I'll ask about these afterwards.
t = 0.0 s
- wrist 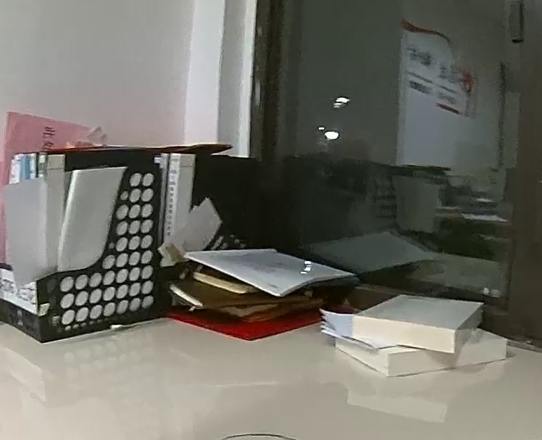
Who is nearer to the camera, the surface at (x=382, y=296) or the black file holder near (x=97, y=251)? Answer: The black file holder near (x=97, y=251).
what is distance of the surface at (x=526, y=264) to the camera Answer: Around 33.3 in.
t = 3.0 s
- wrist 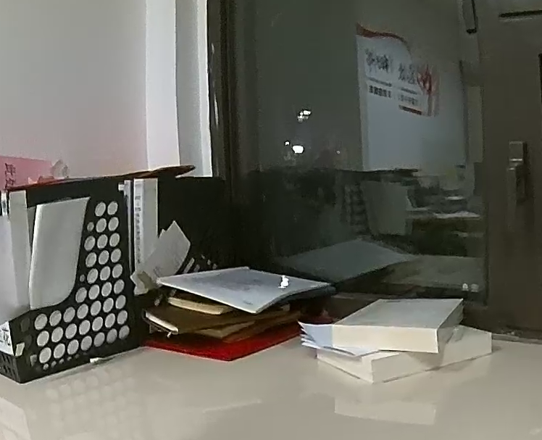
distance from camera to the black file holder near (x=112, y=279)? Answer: Around 37.3 in.
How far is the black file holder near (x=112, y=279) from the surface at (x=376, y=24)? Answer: Around 27.4 in.
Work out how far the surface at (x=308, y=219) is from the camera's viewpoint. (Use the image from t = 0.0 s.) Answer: Around 48.9 in.
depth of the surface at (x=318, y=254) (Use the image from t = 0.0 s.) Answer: Around 48.3 in.
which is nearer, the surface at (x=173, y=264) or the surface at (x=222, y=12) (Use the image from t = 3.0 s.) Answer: The surface at (x=173, y=264).
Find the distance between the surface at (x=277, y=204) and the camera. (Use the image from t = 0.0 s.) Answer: Around 49.6 in.
